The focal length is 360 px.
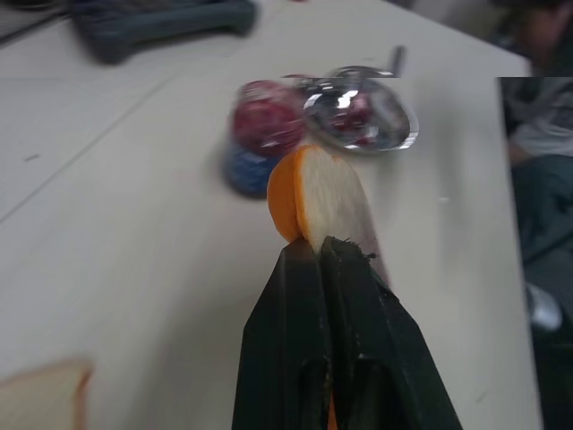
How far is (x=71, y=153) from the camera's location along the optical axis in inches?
10.94

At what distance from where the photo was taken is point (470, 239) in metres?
0.325

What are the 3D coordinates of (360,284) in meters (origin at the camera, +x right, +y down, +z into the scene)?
(0.015, 0.013, 0.070)

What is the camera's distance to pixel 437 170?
377 millimetres

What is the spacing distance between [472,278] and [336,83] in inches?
9.79

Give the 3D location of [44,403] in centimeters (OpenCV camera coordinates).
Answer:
(-11.8, 8.9, 17.1)

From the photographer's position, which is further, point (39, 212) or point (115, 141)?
point (115, 141)

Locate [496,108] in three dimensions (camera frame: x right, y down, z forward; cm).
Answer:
(32.2, -17.1, 53.4)

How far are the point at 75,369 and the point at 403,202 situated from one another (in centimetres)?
28.2

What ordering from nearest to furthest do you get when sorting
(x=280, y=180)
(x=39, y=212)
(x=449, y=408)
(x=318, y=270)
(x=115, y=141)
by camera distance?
(x=449, y=408) < (x=318, y=270) < (x=280, y=180) < (x=39, y=212) < (x=115, y=141)

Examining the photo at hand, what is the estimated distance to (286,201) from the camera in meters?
0.099

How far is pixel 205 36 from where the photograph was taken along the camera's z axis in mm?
426

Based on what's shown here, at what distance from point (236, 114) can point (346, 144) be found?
136 millimetres

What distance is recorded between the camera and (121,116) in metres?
0.316

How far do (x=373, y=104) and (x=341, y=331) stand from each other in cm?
39.0

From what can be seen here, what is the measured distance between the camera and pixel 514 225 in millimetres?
359

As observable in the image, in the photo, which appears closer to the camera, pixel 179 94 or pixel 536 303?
pixel 536 303

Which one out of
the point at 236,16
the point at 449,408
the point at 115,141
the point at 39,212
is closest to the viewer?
the point at 449,408

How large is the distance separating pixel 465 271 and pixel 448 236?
0.035 metres

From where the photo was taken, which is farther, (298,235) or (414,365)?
(298,235)

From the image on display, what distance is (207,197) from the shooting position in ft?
0.930

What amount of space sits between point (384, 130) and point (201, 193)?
0.218 metres

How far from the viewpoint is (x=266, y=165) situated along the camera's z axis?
28.0 cm
